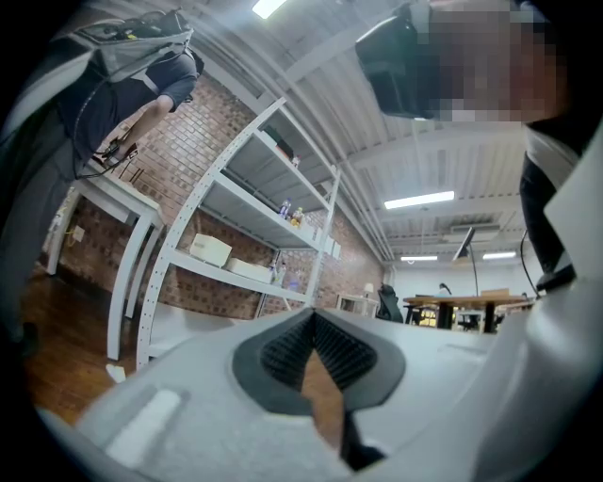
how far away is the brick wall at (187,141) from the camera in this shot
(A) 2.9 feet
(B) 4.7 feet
A
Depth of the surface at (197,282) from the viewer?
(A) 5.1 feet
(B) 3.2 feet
B
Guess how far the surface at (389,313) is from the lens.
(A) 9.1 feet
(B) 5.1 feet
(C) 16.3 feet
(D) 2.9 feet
B
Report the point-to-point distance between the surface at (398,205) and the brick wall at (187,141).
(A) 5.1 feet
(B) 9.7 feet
B
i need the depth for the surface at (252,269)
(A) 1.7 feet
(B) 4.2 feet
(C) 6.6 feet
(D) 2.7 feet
D
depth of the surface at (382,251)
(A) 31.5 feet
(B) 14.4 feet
B
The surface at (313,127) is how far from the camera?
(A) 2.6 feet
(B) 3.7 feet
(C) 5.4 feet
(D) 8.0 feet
C
